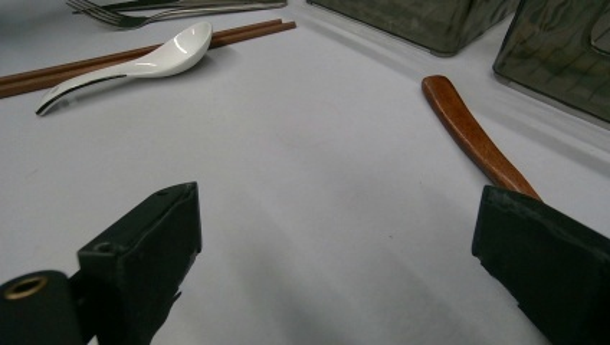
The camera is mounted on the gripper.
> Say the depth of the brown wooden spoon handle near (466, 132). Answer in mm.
The depth is 155mm.
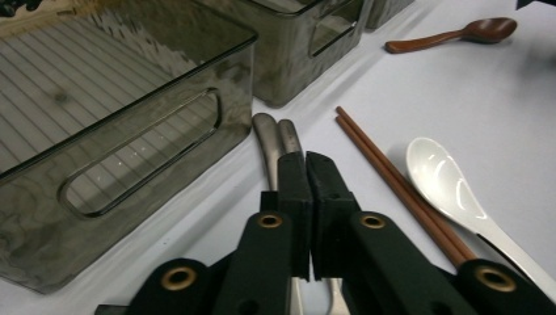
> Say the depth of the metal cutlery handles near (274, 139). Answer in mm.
The depth is 205mm.
